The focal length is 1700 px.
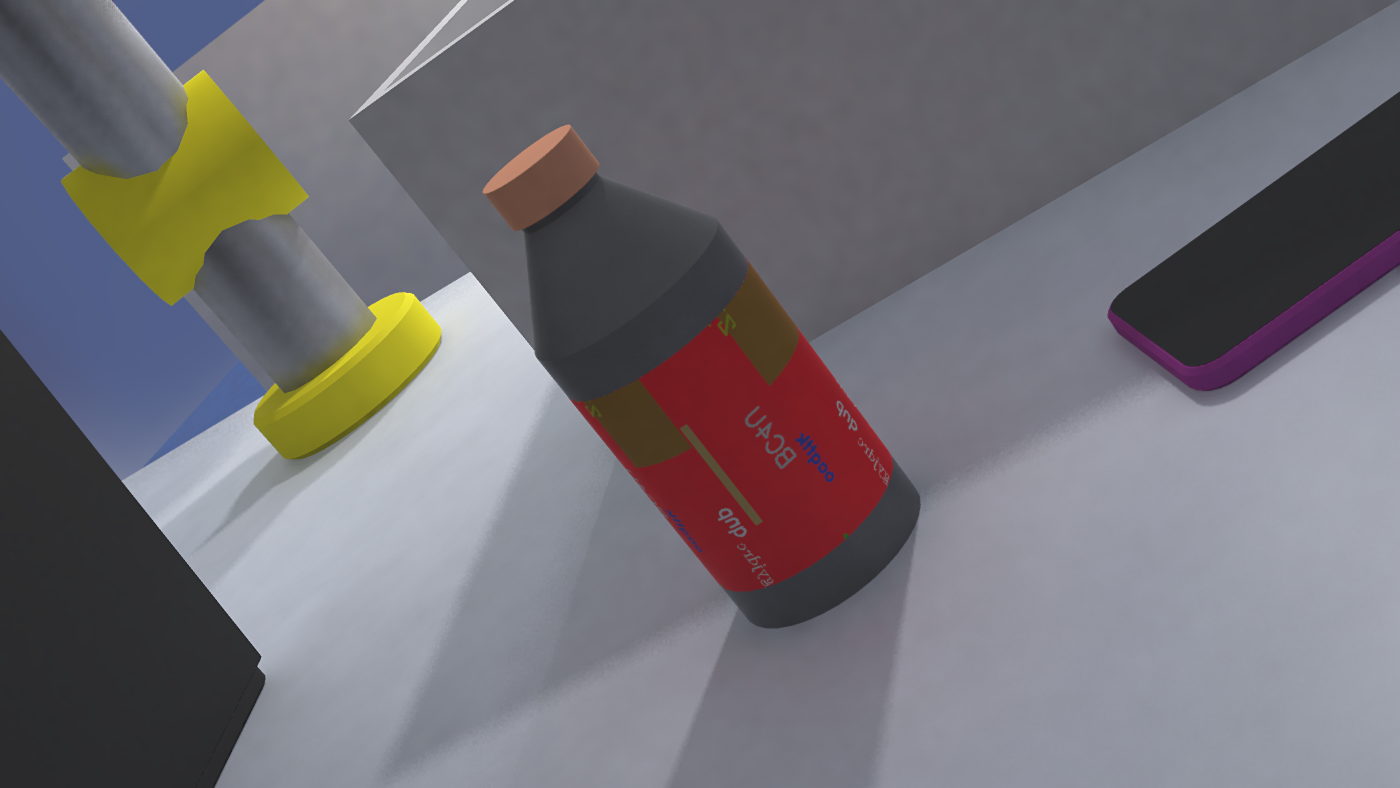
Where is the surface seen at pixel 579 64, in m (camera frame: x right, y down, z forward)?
(-0.044, -0.120, 0.620)

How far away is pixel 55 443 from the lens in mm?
681

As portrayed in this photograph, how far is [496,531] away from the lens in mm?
711

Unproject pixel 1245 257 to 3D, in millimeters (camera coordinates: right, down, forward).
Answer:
(152, -38, 476)

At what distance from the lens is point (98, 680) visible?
63.9 centimetres

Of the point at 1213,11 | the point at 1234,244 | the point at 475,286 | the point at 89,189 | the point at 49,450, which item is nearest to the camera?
the point at 1234,244

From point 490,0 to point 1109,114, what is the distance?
314mm

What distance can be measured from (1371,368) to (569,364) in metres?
0.202

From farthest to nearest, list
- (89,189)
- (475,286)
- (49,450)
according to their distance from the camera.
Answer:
(475,286)
(89,189)
(49,450)

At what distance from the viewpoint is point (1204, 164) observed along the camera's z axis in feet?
1.852

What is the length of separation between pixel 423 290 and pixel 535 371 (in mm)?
668

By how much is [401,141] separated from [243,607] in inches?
12.54

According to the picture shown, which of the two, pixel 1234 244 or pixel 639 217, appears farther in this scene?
pixel 1234 244

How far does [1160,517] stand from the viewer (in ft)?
1.359

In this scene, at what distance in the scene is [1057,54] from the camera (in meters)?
0.596

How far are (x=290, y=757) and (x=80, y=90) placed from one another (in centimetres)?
46.1

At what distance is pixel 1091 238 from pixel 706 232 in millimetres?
172

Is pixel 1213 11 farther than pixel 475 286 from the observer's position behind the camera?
No

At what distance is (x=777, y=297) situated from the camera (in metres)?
0.654

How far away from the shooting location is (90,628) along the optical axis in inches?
25.54

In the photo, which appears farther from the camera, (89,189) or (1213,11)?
(89,189)

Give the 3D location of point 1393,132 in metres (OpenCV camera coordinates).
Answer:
(0.196, -0.074, 0.481)

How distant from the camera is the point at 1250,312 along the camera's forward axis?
449 mm
